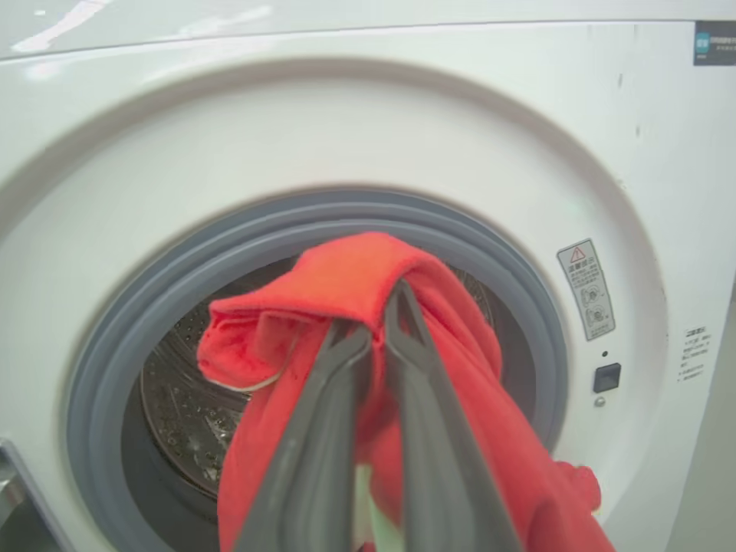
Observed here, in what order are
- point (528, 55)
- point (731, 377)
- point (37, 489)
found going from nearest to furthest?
point (528, 55) < point (37, 489) < point (731, 377)

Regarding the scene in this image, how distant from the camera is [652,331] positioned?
0.273m

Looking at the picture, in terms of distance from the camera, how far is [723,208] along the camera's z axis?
24.0 centimetres

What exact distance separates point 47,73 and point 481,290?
25.6cm

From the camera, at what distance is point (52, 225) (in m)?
0.186

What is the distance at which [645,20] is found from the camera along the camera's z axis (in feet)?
0.624

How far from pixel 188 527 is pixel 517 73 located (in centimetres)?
38.4

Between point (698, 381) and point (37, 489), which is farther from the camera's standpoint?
point (698, 381)

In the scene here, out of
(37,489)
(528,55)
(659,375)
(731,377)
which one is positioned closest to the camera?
(528,55)

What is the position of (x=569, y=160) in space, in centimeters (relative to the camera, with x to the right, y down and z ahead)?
(11.8, -6.8, 21.6)

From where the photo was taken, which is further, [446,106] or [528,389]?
[528,389]

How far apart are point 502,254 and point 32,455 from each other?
0.305 meters

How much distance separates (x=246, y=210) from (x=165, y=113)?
56 millimetres

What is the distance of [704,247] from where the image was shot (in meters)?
0.247

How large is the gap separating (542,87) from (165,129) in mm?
189

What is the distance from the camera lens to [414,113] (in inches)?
7.71

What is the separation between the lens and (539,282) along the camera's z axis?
9.93 inches

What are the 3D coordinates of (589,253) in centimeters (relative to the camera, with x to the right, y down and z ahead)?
(15.1, -1.5, 25.2)

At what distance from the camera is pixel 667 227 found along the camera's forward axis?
0.771 ft

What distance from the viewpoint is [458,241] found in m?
0.226

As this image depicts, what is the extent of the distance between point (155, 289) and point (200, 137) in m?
0.083

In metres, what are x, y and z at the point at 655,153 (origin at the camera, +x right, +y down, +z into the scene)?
(0.173, -0.074, 0.216)

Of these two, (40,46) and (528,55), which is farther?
(528,55)
